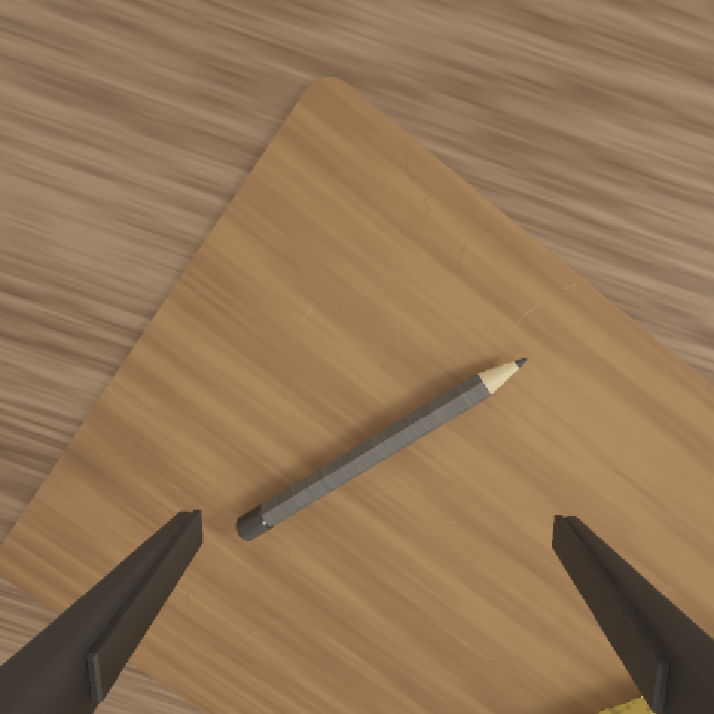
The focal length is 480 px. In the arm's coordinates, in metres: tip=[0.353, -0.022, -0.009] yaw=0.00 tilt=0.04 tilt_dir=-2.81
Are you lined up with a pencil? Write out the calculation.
Pencil: at (375, 449)
Where the gripper would land: (384, 430)
Gap right in the image ≈ -0.003 m
Gap up in the image ≈ -0.006 m
Image right, in the arm's axes = (cos(yaw), sin(yaw)) = (cos(0.00), sin(0.00)) = (1.000, 0.000)
Image up, in the arm's axes = (-sin(yaw), cos(yaw)) = (0.000, 1.000)
Move = gap right × image right + gap up × image up = -0.003 × (1.000, 0.000) + (-0.006) × (0.000, 1.000) = (-0.003, -0.006) m
New position = tip + move = (0.353, -0.022) + (-0.003, -0.006) = (0.350, -0.028) m
Length of the move = √((-0.003)² + (-0.006)²) = 0.007 m
Lined up (within 0.02 m)? 0.007 < 0.02, so yes
